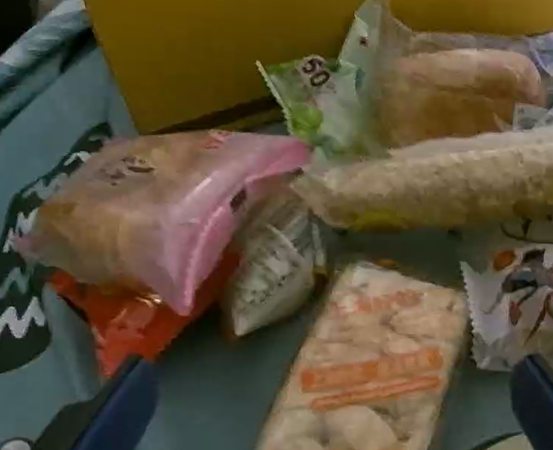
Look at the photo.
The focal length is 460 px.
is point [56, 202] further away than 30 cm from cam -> no
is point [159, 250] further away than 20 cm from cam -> no
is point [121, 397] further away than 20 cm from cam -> no
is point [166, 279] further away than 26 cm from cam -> no
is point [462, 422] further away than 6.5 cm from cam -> yes
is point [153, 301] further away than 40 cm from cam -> no
